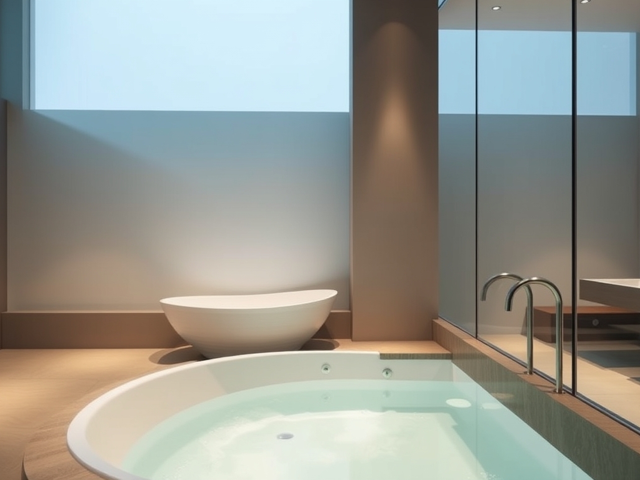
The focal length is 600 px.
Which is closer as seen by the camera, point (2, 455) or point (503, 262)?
point (2, 455)

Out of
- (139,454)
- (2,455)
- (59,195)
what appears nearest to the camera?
(2,455)

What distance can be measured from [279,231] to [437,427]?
2.09 m

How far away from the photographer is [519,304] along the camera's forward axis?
2.85 metres

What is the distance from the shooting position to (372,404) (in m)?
3.41

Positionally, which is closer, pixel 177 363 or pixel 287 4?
pixel 177 363

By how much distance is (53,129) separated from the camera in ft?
15.0

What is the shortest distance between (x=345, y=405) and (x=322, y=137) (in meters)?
2.11

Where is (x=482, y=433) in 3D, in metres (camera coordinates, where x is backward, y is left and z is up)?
(-2.82, -0.76, -0.91)

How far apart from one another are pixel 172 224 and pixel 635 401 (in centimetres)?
348

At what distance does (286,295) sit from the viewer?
14.5ft

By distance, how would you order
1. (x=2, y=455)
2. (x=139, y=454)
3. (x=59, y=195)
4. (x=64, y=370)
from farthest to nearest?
1. (x=59, y=195)
2. (x=64, y=370)
3. (x=139, y=454)
4. (x=2, y=455)

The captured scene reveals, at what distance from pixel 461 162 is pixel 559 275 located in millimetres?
1560

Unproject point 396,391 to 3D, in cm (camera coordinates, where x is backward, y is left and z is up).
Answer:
(-362, -46, -91)

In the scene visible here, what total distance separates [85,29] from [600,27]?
3939mm

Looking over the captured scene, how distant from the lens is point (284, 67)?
479cm

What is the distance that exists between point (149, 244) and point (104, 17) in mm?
1805

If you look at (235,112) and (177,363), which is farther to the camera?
(235,112)

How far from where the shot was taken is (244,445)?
2731 millimetres

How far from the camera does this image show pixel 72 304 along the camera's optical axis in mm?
4591

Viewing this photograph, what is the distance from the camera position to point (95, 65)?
4736 mm

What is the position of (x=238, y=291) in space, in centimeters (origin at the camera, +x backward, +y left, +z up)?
(-459, 62, -39)

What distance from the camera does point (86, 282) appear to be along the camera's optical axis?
15.1 ft
